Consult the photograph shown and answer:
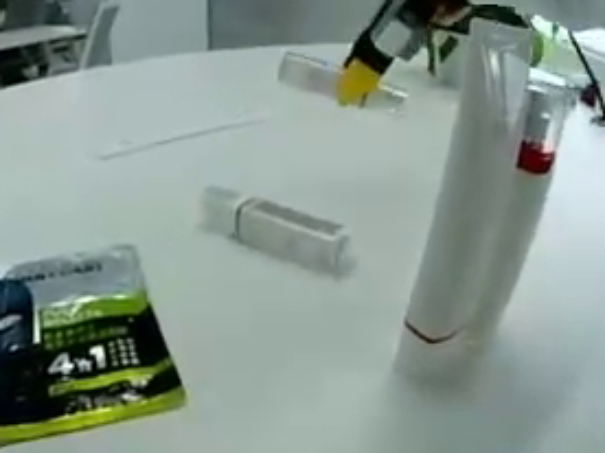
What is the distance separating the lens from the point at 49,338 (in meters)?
0.242

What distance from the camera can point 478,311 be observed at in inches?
10.26

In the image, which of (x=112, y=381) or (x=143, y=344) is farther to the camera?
(x=143, y=344)

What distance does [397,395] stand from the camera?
0.240 meters

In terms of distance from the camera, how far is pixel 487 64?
16.2cm

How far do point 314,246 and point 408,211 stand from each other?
139 mm

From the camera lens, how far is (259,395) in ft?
0.760

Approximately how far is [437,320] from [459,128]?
98 millimetres

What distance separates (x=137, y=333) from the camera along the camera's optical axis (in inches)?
10.14

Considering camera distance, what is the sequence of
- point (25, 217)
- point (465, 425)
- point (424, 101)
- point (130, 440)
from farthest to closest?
1. point (424, 101)
2. point (25, 217)
3. point (465, 425)
4. point (130, 440)

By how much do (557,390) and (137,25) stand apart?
3.061 meters

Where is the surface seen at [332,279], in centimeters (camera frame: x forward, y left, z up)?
(32.8, -2.1, -3.7)

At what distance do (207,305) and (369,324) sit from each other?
0.104 meters

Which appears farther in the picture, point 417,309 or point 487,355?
point 487,355

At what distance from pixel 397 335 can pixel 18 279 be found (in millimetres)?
263

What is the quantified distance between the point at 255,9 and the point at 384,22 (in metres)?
3.420

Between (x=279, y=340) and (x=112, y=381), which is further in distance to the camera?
(x=279, y=340)

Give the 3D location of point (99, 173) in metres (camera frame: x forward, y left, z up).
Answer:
(0.455, 0.211, 0.059)

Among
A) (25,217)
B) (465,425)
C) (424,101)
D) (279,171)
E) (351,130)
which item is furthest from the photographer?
(424,101)

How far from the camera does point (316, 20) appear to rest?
3.062m

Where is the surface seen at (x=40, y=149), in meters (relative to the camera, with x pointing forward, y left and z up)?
(0.514, 0.323, 0.103)

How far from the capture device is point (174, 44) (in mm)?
2925

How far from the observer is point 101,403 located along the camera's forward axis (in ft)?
0.688
